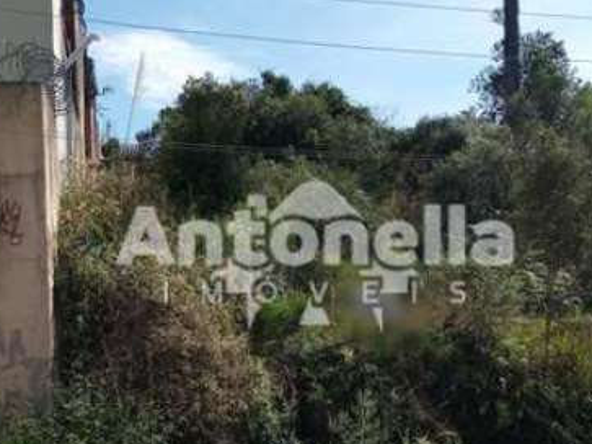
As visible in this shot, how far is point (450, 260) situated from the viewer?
911 centimetres

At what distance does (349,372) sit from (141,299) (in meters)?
1.85

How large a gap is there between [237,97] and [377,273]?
780 cm

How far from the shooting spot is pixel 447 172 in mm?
19026

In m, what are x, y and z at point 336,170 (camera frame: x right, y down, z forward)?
(0.68, -0.85, 16.19)

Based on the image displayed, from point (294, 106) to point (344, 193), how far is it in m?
15.3

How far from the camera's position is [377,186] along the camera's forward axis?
1723cm

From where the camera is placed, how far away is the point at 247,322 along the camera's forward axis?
8.62m

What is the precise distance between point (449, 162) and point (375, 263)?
10.0 m

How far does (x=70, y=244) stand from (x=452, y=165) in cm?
1243

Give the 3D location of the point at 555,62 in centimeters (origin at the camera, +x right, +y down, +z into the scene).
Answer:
(619, -379, 2326)

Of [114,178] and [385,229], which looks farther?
[385,229]

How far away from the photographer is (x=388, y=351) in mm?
8271

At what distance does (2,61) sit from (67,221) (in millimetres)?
1484

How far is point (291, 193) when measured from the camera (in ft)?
41.2

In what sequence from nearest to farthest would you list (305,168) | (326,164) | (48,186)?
(48,186) < (305,168) < (326,164)

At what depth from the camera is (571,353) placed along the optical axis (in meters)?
8.25

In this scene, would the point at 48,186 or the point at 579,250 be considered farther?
the point at 579,250

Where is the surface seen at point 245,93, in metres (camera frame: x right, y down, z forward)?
(-0.93, -2.37, 18.14)

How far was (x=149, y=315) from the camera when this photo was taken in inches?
296

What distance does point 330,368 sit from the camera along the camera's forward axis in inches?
320

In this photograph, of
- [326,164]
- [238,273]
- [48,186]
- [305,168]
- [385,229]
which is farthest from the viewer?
[326,164]

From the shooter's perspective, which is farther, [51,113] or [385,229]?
[385,229]
